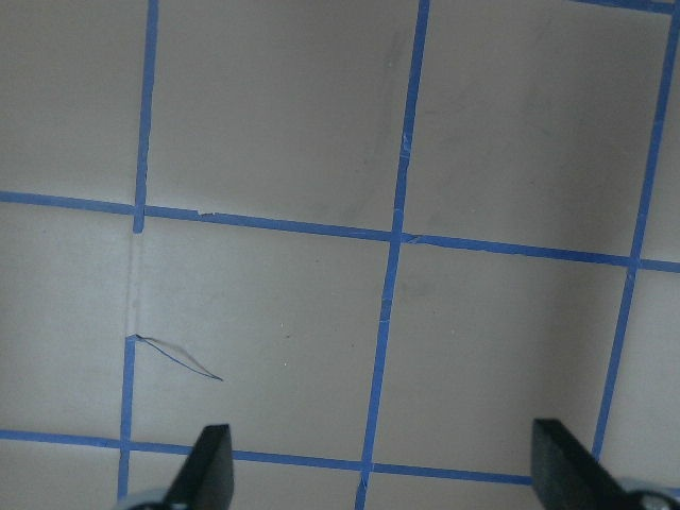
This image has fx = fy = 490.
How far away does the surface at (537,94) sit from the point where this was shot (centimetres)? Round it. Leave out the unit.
46
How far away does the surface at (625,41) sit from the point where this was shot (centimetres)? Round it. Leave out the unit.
46
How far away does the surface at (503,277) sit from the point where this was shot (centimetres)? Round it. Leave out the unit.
49
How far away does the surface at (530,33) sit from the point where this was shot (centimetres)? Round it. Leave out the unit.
45
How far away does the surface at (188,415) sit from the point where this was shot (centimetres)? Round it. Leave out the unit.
50
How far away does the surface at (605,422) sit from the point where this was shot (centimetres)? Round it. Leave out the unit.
51
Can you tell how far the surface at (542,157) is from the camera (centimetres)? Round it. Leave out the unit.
47
